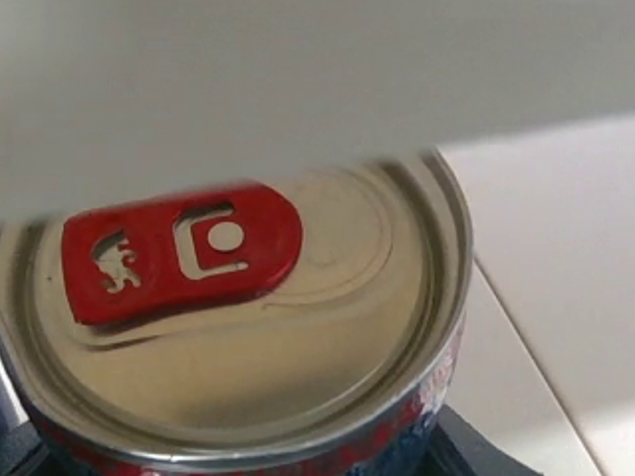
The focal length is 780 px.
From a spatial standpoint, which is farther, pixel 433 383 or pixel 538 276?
pixel 538 276

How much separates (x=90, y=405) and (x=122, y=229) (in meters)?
0.023

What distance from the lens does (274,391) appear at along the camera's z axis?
84 millimetres

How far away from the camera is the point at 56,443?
87 millimetres

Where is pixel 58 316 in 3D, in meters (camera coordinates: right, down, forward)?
(-0.030, 0.009, 0.088)

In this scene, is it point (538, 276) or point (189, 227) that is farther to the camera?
point (538, 276)

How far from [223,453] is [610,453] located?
18.2cm

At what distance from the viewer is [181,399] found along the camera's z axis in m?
0.082

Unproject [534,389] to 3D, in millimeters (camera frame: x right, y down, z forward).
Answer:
(68, 48, 242)

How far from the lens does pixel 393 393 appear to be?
0.084 meters

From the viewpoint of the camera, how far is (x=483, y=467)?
0.100m

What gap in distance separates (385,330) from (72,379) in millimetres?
36

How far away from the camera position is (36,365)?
3.36 inches

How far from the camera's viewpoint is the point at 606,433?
23.2 centimetres

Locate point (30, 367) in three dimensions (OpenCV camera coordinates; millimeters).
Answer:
(-32, 15, 85)

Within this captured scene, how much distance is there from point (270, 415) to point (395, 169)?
0.124 ft

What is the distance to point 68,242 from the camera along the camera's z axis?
9.2 cm

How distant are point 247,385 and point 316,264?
0.059 ft

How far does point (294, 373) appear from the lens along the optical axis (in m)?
0.085
